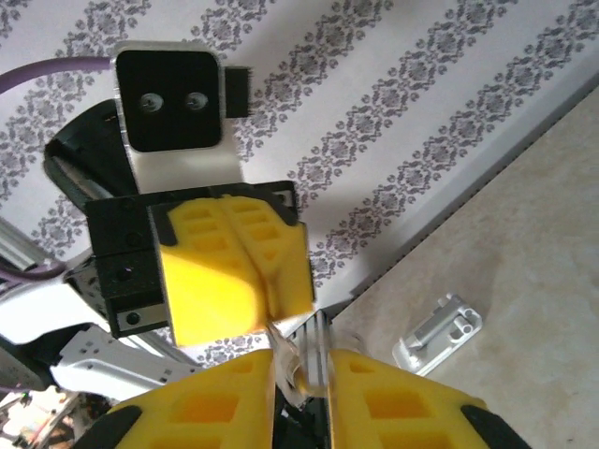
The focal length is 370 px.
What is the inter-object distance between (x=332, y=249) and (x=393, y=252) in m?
0.117

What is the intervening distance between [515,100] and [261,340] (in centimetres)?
65.1

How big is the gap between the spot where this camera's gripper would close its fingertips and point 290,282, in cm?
2.9

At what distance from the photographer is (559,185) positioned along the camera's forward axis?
46.6cm

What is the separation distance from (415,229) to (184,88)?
604mm

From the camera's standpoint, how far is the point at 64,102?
24.12 inches

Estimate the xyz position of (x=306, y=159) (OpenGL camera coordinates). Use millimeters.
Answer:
(12, 122, -650)

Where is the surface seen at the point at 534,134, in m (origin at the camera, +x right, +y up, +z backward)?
(0.411, 0.165, -0.637)

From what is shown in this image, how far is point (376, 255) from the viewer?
0.709 m

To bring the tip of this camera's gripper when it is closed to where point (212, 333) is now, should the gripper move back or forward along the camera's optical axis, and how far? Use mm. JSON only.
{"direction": "forward", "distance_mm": 18}

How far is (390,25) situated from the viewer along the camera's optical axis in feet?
1.915

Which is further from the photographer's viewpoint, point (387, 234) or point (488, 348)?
point (387, 234)

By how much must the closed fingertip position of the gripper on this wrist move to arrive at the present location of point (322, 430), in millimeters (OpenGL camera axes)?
(28, -224, -375)

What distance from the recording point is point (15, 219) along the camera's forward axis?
67.8cm

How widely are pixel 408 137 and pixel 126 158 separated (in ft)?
1.714

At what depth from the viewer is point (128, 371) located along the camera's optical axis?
40.6 cm

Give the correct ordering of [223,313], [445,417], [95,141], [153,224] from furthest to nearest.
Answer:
[95,141] > [153,224] > [223,313] > [445,417]

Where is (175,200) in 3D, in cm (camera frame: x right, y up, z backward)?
(-5.6, 1.2, -16.5)

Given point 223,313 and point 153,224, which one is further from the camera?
point 153,224

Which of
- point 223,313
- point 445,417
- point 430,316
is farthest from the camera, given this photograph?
point 430,316

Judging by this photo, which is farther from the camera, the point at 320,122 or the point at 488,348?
the point at 320,122

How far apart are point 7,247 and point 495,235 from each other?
2.689 ft

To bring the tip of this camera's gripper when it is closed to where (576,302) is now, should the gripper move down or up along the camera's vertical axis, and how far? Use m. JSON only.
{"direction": "down", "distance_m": 0.034}

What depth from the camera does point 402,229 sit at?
693 millimetres

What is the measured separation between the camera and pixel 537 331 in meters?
0.348

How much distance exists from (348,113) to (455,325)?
38.4 centimetres

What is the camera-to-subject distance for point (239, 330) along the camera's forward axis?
0.107m
